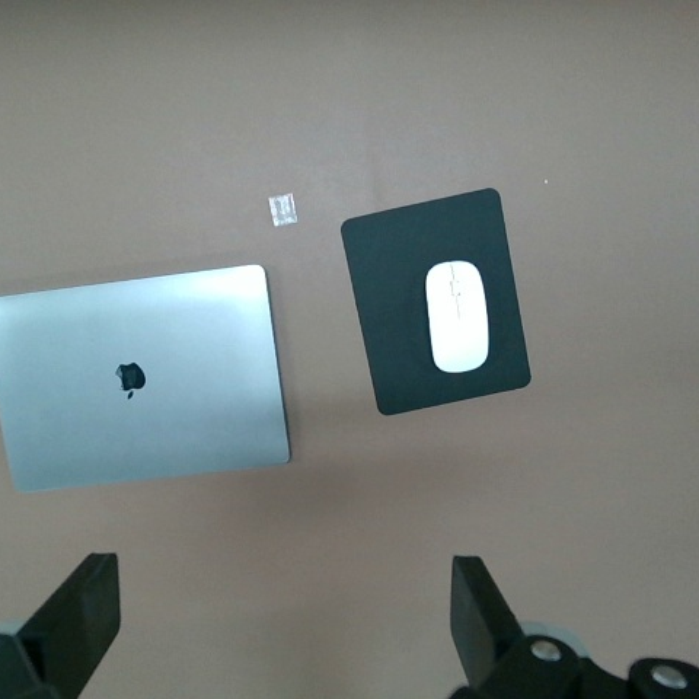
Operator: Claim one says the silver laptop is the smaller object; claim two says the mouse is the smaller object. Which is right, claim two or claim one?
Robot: claim two
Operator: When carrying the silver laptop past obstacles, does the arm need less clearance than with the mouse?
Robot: no
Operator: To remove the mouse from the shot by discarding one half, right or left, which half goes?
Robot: right
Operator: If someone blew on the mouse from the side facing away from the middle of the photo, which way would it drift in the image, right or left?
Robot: left
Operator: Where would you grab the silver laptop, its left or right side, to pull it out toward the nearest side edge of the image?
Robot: left
